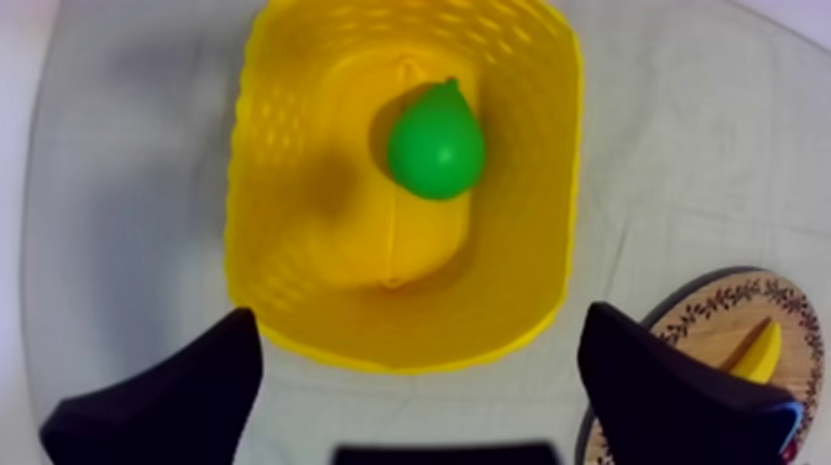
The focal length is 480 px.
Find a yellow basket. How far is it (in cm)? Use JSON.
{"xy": [396, 283], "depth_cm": 36.5}
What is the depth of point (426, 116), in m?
0.30
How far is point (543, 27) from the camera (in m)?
0.26
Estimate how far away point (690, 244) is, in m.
0.38
